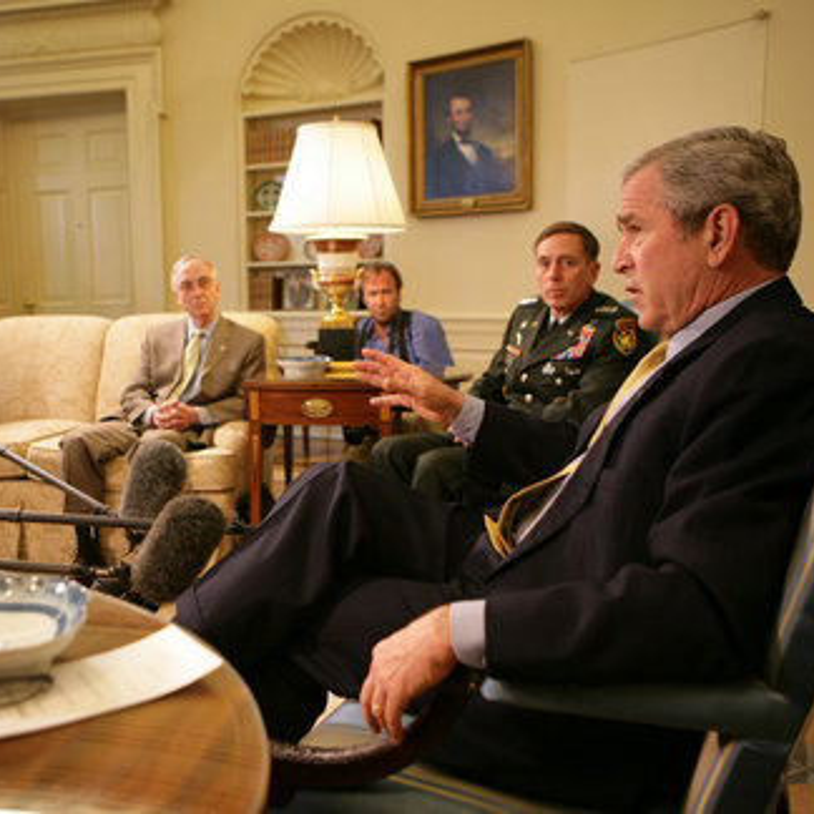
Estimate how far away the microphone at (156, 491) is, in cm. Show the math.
Opposite edges: (151, 437), (130, 551)
Physical span across the view: about 20.6 cm
Span in the image = sqrt((151 - 130)^2 + (551 - 437)^2) = 116 px
Focal length: about 800 px
Distance from the camera = focal length * physical span / span in the image = 800 * 20.6 / 116 = 142.1 cm
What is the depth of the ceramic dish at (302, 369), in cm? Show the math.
Opposite edges: (278, 369), (328, 367)
Physical span across the view: about 16.3 cm
Span in the image = sqrt((328 - 278)^2 + (369 - 367)^2) = 50 px
Distance from the camera = focal length * physical span / span in the image = 800 * 16.3 / 50 = 260.8 cm
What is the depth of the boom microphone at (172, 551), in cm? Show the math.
Opposite edges: (208, 498), (143, 603)
Physical span across the view: about 18.3 cm
Span in the image = sqrt((208 - 143)^2 + (603 - 498)^2) = 123 px
Distance from the camera = focal length * physical span / span in the image = 800 * 18.3 / 123 = 119.0 cm
